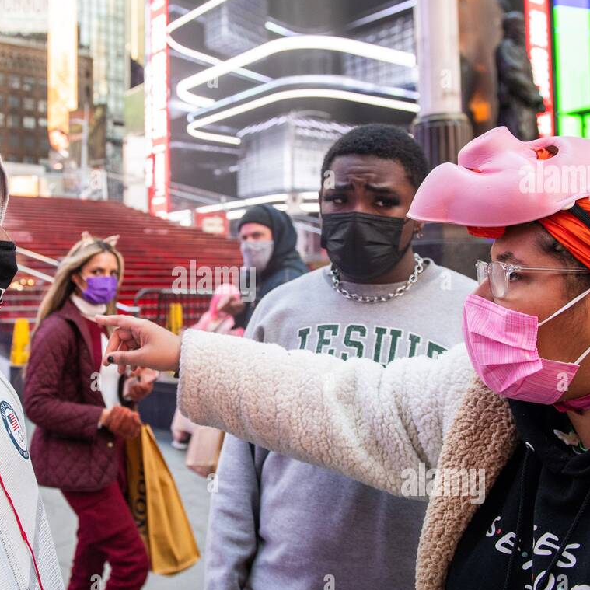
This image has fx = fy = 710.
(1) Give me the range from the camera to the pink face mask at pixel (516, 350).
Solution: 61.9cm.
